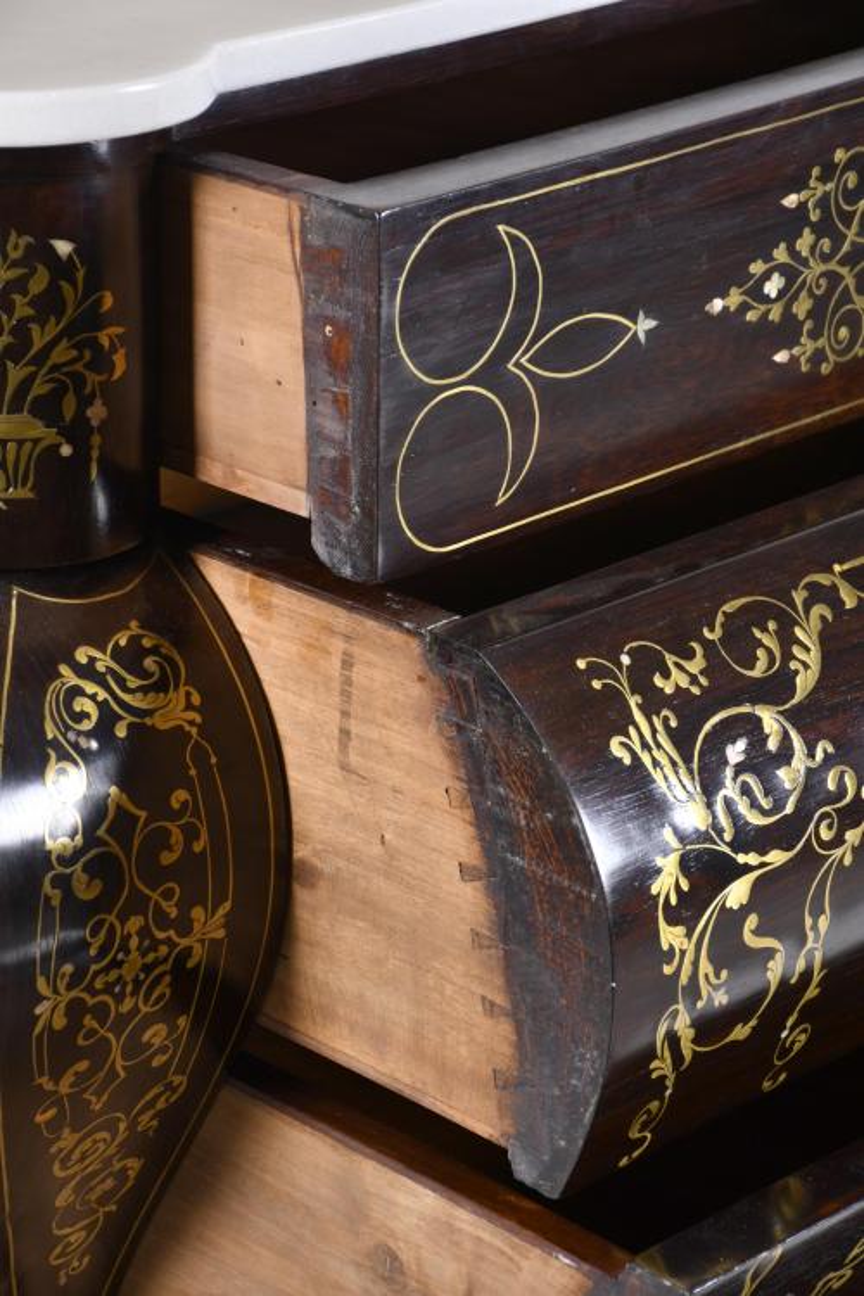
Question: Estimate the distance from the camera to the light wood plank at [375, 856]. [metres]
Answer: About 1.37 m

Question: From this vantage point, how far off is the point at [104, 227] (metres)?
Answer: About 1.28 m

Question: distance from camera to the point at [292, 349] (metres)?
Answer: About 1.28 m

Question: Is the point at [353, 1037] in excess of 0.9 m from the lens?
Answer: Yep

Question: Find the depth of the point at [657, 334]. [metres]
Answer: About 1.35 m

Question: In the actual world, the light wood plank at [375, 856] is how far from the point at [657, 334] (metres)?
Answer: About 0.23 m

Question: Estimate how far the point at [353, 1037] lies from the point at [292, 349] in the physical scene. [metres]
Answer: About 0.30 m

